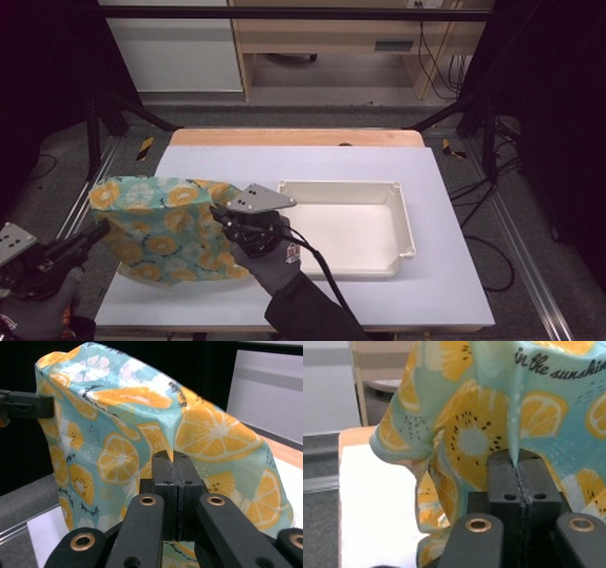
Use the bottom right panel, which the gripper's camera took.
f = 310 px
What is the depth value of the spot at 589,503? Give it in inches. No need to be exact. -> 6 inches or so.
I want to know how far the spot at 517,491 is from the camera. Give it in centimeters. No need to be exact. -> The depth is 8 centimeters.
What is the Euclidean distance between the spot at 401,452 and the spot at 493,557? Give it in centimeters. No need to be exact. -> Straight line: 11 centimeters.
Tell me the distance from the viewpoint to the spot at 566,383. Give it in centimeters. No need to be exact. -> I'd say 11 centimeters.
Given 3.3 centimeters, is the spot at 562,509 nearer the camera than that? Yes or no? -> No
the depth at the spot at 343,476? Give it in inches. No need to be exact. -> About 18 inches.
